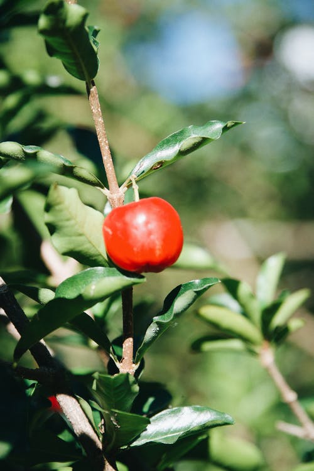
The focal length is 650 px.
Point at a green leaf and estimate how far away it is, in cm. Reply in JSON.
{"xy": [73, 302], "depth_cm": 16.8}
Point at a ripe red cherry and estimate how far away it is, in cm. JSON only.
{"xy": [144, 235], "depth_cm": 17.3}
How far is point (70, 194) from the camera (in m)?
0.17
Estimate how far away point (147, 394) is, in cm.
23.0
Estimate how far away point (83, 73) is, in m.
0.18
